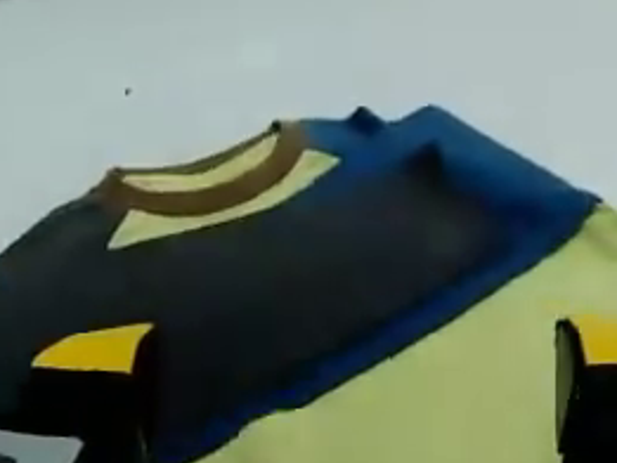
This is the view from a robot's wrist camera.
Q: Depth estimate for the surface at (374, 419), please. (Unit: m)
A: It's roughly 0.17 m from the lens.
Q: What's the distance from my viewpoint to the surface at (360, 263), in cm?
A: About 23 cm from the camera.
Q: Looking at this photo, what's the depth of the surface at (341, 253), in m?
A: It's about 0.23 m away.
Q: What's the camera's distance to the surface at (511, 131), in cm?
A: Looks like 31 cm.
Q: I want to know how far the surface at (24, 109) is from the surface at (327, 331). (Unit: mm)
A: Approximately 335 mm.
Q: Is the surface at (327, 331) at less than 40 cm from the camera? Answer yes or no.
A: Yes
